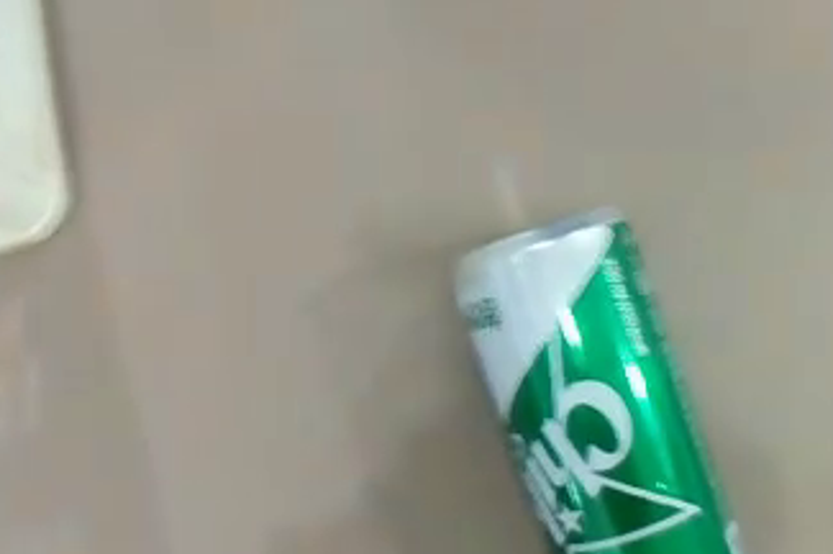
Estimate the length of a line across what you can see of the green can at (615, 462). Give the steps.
True span ≈ 4.8 cm
Opposite edges: (528, 494), (697, 433)
Apparent span = √((697 − 528)² + (494 − 433)²) = 180 px
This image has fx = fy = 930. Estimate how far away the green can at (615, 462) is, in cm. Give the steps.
Depth = focal length × true span / apparent span = 930 × 4.8 / 180 = 24.8 cm
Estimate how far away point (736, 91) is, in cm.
28.8
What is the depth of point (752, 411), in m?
0.292
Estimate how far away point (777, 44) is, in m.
0.289
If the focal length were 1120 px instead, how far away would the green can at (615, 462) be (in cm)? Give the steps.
Depth = focal length × true span / apparent span = 1120 × 4.8 / 180 = 29.9 cm
